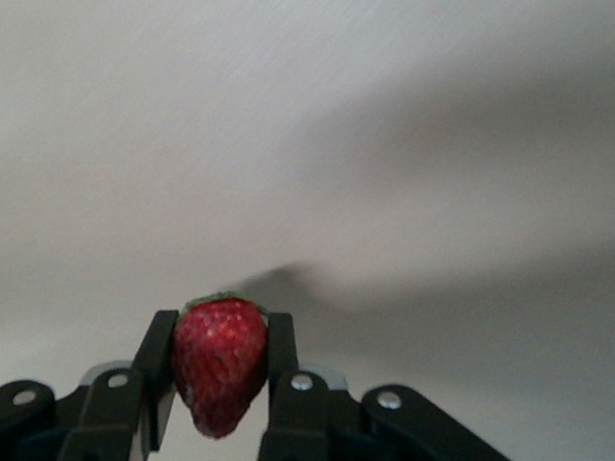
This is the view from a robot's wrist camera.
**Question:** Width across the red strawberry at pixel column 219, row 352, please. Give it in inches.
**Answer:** 1.0

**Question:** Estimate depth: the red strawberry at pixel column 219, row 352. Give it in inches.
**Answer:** 5.0

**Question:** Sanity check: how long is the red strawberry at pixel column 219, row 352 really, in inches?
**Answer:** 1.4

